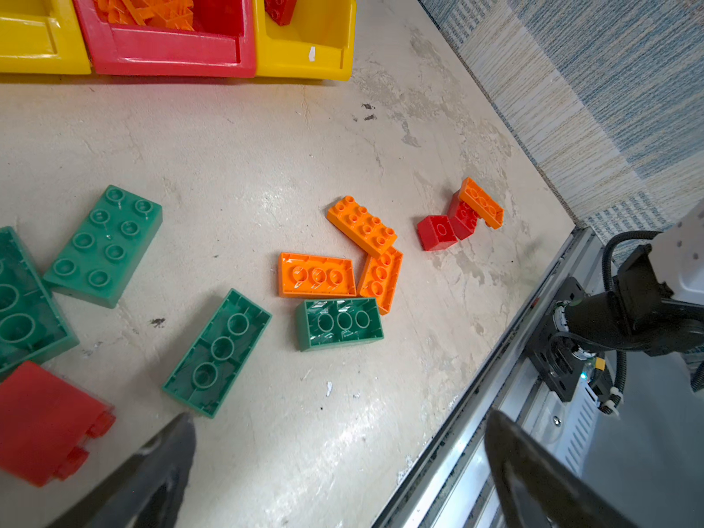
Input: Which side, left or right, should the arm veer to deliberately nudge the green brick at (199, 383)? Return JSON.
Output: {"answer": "left"}
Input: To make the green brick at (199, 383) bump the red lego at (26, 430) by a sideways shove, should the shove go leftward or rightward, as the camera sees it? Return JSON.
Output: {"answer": "leftward"}
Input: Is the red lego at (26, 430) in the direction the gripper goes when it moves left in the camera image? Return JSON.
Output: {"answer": "yes"}
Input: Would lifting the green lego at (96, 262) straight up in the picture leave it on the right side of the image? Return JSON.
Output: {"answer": "no"}
